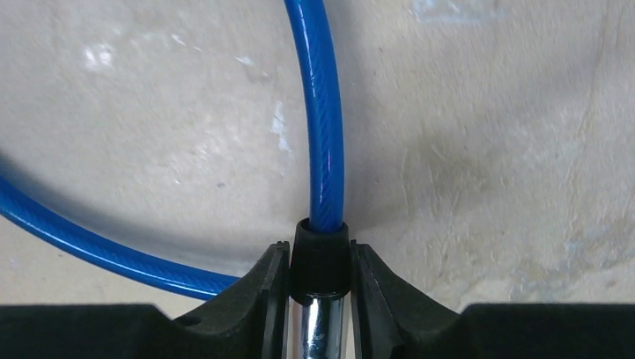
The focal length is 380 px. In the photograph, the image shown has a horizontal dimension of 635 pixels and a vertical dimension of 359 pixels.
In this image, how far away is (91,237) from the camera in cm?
16.6

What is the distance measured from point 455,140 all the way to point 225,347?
0.389ft

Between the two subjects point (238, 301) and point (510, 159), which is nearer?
point (238, 301)

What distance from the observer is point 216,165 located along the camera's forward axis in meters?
0.161

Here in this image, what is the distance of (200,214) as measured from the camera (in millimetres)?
168

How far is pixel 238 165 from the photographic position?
160 millimetres

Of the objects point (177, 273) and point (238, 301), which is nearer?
point (238, 301)

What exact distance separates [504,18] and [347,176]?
3.21 inches

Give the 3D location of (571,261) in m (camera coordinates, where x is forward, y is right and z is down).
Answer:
(0.159, 0.109, 0.035)

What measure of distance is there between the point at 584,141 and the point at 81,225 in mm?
216

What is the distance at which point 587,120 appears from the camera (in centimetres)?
14.2

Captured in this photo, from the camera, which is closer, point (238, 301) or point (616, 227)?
point (238, 301)

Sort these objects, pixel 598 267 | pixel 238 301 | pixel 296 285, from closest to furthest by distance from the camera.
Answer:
pixel 238 301 → pixel 296 285 → pixel 598 267

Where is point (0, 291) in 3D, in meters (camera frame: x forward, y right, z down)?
(0.191, -0.157, 0.056)

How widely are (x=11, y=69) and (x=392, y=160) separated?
0.159 metres

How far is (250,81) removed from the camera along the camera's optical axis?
149 millimetres

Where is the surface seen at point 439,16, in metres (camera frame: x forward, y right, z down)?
(0.136, 0.044, -0.059)

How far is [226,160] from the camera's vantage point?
160mm

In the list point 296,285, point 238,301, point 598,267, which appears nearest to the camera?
point 238,301

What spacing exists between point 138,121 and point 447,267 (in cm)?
14.5

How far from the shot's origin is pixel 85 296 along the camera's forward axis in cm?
18.8

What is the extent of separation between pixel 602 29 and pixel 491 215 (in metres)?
0.078

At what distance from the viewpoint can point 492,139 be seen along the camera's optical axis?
147mm
